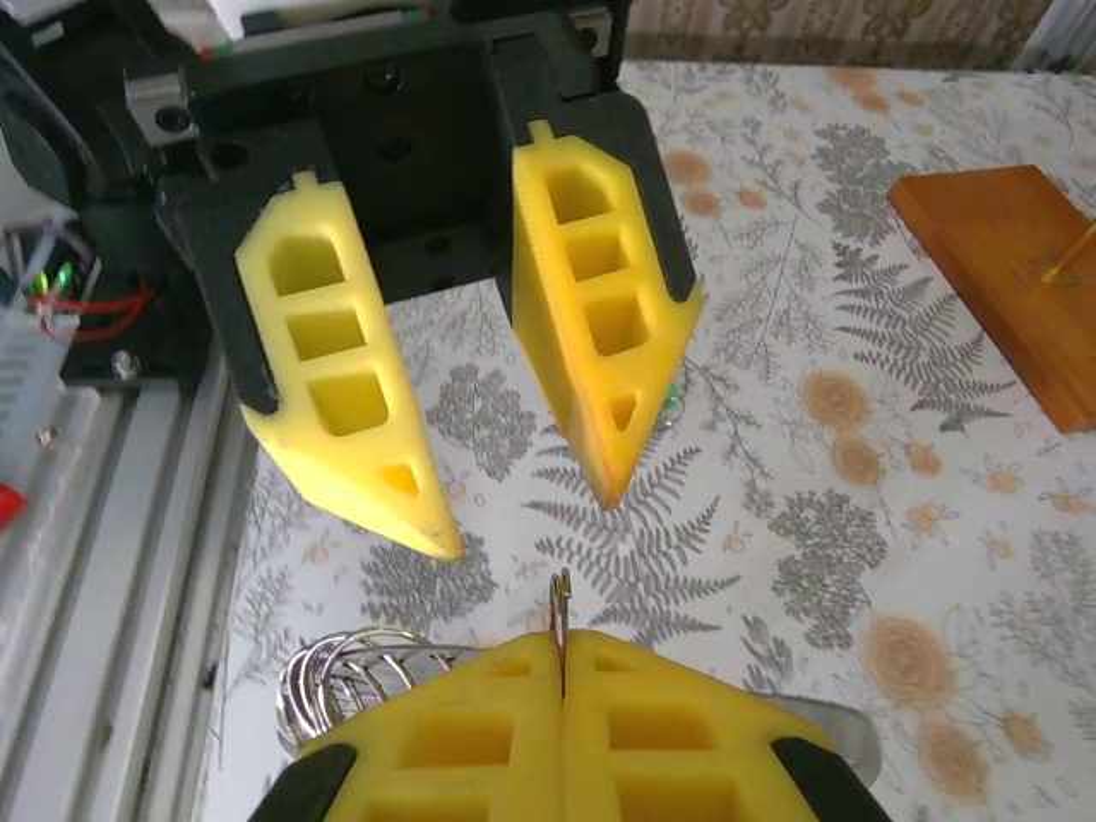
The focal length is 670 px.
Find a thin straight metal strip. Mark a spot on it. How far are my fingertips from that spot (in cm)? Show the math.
Where the fingertips would meet: at (561, 665), depth ≈ 9.3 cm
Thin straight metal strip: at (154, 603), depth ≈ 30.1 cm
Ahead = object depth - fingertip depth = 30.1 - 9.3 = 20.8 cm
Right of the fingertips ≈ -18.2 cm
Down from the fingertips ≈ 5.2 cm
Distance = √(ahead² + right² + down²) = √(20.8² + (-18.2)² + 5.2²) = 28.1 cm
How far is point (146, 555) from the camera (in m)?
0.31
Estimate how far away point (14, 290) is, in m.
0.39
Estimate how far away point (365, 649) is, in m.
0.29
